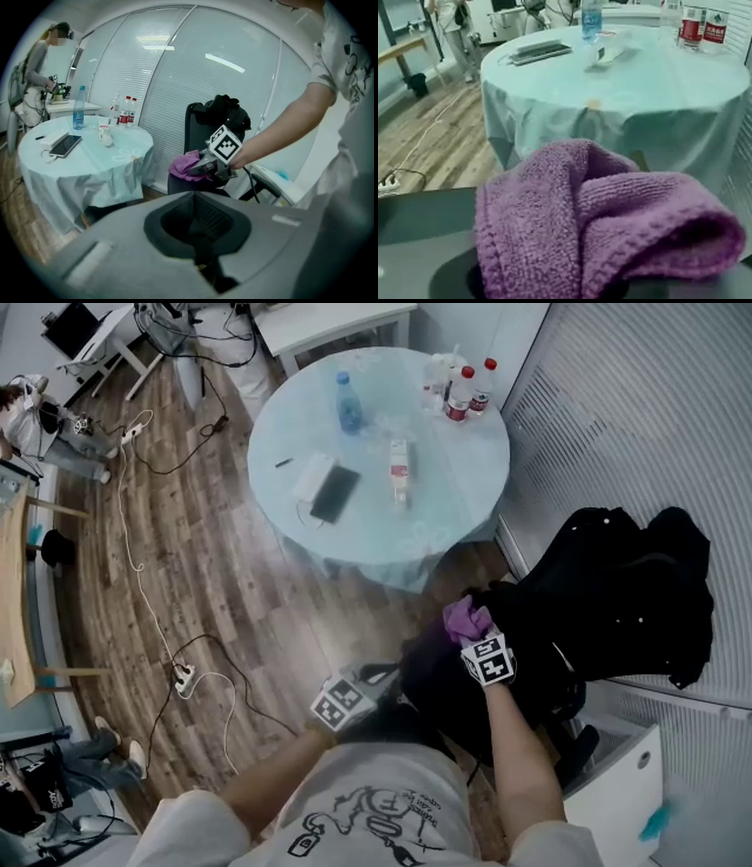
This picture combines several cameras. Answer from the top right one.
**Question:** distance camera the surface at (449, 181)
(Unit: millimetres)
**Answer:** 1090 mm

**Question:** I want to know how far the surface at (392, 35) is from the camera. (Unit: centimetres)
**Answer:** 178.2 cm

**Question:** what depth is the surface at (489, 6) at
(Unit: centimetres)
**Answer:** 297.4 cm

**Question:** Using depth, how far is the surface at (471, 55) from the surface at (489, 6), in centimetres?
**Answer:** 202.0 cm

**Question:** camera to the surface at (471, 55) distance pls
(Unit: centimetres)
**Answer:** 199.1 cm

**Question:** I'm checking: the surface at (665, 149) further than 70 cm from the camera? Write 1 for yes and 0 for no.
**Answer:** 0

